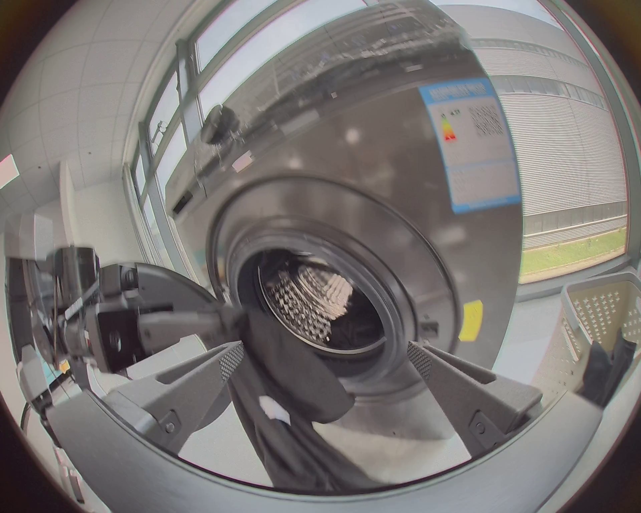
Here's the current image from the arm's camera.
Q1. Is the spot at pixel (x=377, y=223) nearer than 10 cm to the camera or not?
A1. No.

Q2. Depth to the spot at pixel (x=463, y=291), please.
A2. About 14.1 cm.

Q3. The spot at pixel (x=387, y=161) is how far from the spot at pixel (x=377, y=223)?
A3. Somewhere around 5.7 cm.

